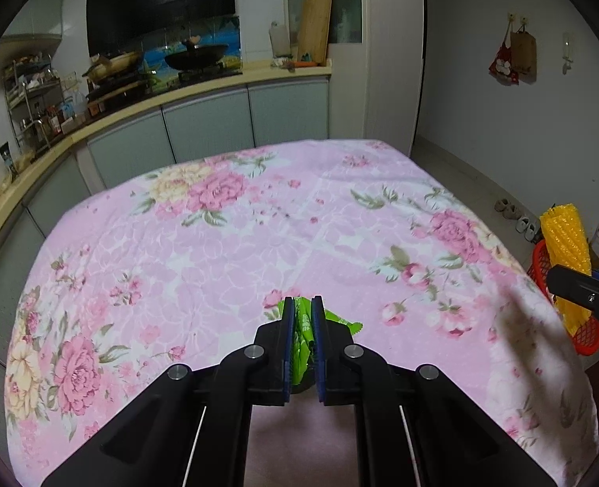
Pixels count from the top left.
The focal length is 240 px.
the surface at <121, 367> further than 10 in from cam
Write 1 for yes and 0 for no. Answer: 0
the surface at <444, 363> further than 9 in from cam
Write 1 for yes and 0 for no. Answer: 0
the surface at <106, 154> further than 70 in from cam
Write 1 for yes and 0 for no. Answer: 0
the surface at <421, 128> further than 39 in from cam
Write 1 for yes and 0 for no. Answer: 1
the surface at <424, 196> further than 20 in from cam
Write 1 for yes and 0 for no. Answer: 0
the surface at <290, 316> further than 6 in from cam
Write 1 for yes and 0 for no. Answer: 0
